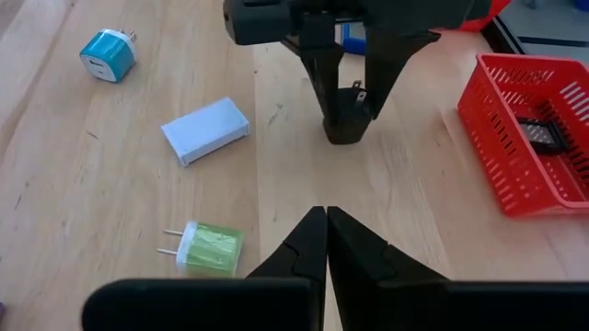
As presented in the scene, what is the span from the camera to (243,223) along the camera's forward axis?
8.61 inches

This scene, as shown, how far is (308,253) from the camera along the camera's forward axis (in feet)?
0.226

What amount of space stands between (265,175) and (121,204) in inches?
4.19

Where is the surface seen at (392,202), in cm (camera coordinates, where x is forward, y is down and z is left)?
(24.5, 3.0, -7.9)

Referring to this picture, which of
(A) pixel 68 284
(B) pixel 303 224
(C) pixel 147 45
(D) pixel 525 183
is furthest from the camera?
(C) pixel 147 45

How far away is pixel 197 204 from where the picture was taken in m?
0.222

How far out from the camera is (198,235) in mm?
181

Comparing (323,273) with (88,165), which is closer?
(323,273)

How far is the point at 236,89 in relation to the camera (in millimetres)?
285

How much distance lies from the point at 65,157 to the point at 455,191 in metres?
0.317

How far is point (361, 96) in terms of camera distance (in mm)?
247

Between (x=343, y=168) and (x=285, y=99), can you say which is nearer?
(x=343, y=168)

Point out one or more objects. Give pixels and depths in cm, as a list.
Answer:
- blue charger [107,50]: 24.9 cm
- green charger [207,248]: 17.8 cm

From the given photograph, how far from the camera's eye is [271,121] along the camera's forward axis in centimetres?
27.0

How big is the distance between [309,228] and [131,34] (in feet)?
1.044

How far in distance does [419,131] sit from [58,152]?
30.9cm

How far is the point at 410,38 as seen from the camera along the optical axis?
0.694 feet

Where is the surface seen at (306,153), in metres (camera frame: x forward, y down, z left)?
(0.258, -0.011, -0.008)
